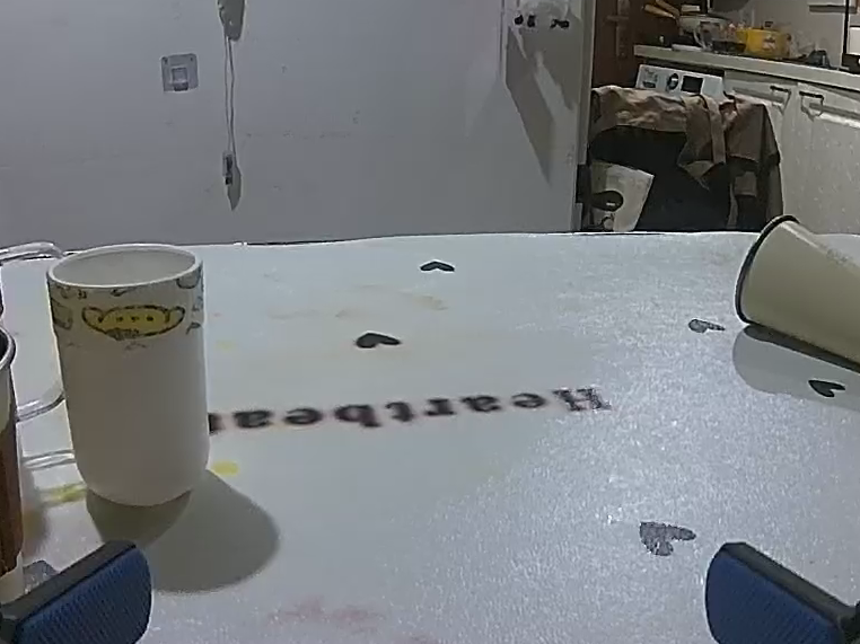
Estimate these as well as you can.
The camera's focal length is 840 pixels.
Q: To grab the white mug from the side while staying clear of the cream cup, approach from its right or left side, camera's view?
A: left
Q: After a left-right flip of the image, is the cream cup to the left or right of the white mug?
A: left
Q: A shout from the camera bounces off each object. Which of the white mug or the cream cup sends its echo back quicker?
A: the white mug
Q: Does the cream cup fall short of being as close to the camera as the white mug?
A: yes
